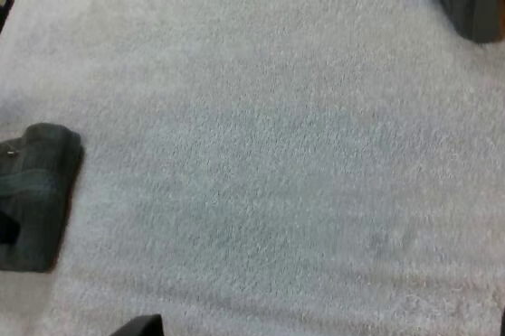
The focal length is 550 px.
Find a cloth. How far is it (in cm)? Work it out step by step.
Location: (41, 162)
Endpoints: (41, 124), (41, 271)
Span in pixels = 271 - 124 = 147 px
True span ≈ 14.8 cm
Distance = focal length * true span / span in pixels = 550 * 14.8 / 147 = 55.4 cm
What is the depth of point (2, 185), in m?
0.556
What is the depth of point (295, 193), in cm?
44.1
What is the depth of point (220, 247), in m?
0.454
